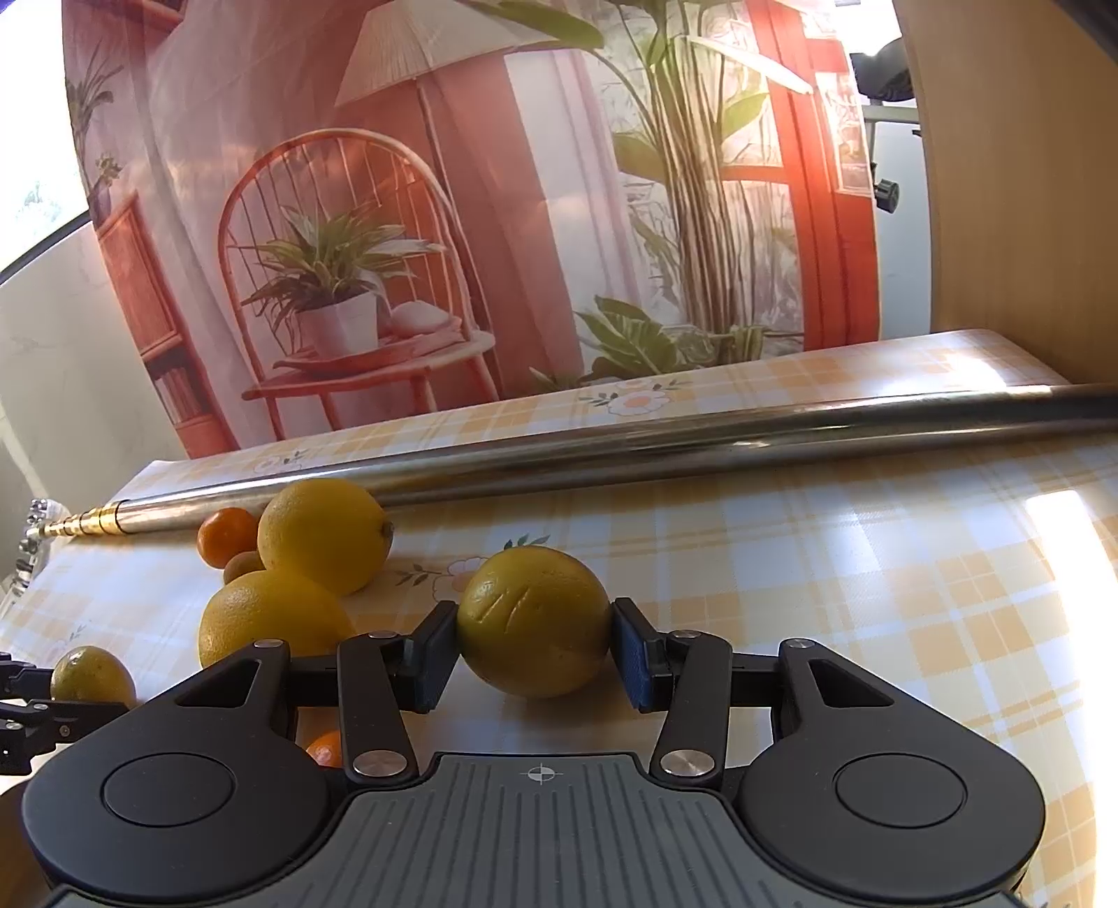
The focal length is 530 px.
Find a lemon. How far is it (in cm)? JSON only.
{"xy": [533, 612], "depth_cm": 12.5}
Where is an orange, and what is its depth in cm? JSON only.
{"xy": [227, 534], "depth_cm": 25.8}
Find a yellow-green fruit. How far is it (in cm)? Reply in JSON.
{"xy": [288, 606], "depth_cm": 15.9}
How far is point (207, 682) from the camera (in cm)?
6.9
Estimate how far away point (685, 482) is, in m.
0.235
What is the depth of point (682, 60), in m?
0.401
